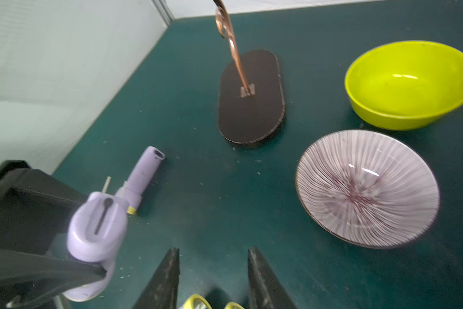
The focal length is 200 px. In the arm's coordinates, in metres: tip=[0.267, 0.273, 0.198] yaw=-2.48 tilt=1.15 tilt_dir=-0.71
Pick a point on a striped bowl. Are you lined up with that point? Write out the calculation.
Striped bowl: at (368, 187)
Where the gripper would land, going straight down: (275, 285)
Gap right in the picture ≈ 0.125 m
Gap up in the picture ≈ 0.088 m
Picture right, in the arm's axes = (cos(yaw), sin(yaw)) = (cos(-2.48), sin(-2.48)) = (-0.789, -0.614)
Picture up, in the arm's axes = (-sin(yaw), cos(yaw)) = (0.614, -0.789)
Move = gap right * picture right + gap up * picture up = 0.125 * (-0.789, -0.614) + 0.088 * (0.614, -0.789) = (-0.045, -0.146) m
New position = tip + move = (0.267, 0.273) + (-0.045, -0.146) = (0.222, 0.127) m
Distance to move = sqrt((-0.045)^2 + (-0.146)^2) = 0.153 m
Lined up (within 0.02 m)? 0.153 >= 0.02, so no
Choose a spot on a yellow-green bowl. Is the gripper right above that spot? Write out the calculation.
Yellow-green bowl: at (408, 82)
Where the gripper would land, going straight down: (275, 285)
Gap right in the picture ≈ 0.227 m
Gap up in the picture ≈ 0.218 m
Picture right, in the arm's axes = (cos(yaw), sin(yaw)) = (cos(-2.48), sin(-2.48)) = (-0.789, -0.614)
Picture up, in the arm's axes = (-sin(yaw), cos(yaw)) = (0.614, -0.789)
Move = gap right * picture right + gap up * picture up = 0.227 * (-0.789, -0.614) + 0.218 * (0.614, -0.789) = (-0.045, -0.311) m
New position = tip + move = (0.267, 0.273) + (-0.045, -0.311) = (0.222, -0.038) m
Distance to move = sqrt((-0.045)^2 + (-0.311)^2) = 0.314 m
Lined up (within 0.02 m)? 0.314 >= 0.02, so no
